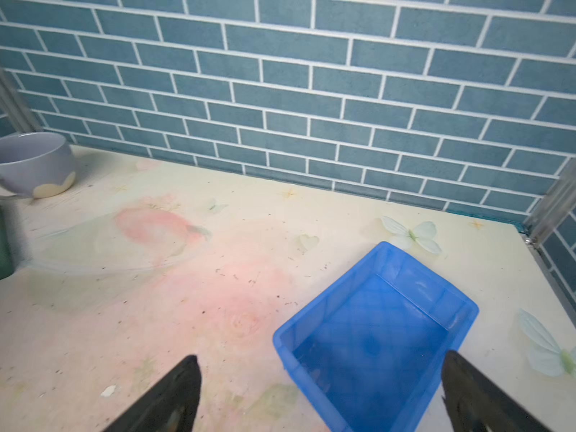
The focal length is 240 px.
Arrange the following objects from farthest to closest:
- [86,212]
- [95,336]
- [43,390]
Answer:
[86,212] → [95,336] → [43,390]

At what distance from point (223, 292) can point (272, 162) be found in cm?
30.9

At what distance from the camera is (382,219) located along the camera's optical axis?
460mm

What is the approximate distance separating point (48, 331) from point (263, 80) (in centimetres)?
45.6

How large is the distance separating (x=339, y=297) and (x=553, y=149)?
452 mm

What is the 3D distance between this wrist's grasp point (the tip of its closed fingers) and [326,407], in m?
0.140

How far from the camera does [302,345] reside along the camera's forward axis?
286 millimetres

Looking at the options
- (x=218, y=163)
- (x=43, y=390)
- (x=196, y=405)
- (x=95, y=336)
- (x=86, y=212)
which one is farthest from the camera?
(x=218, y=163)

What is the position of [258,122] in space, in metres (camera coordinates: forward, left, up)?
(0.515, 0.057, 0.180)

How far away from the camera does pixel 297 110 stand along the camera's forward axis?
479 millimetres

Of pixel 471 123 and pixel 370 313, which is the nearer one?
pixel 370 313

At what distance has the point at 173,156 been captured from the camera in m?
0.624

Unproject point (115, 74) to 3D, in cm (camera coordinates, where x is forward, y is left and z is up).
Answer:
(53.8, 34.4, 26.6)

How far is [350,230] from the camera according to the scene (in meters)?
0.438

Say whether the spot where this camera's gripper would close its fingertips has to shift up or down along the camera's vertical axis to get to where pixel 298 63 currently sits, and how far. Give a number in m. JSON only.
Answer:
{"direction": "up", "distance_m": 0.300}

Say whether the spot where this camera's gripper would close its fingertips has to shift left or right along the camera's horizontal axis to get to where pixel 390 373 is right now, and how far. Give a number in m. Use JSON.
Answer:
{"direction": "right", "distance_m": 0.107}

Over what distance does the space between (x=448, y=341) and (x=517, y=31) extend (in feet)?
1.322

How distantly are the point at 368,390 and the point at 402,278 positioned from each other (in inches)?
5.45

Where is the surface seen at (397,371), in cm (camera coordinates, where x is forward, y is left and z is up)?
(26.3, -12.7, -16.7)

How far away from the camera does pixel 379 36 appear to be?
0.371m

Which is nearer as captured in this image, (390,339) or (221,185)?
(390,339)

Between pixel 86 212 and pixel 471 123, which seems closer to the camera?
pixel 471 123

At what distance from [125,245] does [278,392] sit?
314mm

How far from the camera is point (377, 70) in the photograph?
39.7 centimetres

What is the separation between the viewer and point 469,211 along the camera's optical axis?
0.488 m

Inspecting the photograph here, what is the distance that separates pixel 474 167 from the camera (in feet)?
1.426

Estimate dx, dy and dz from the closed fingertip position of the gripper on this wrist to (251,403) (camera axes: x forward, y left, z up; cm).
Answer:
(15.5, 4.7, -12.6)
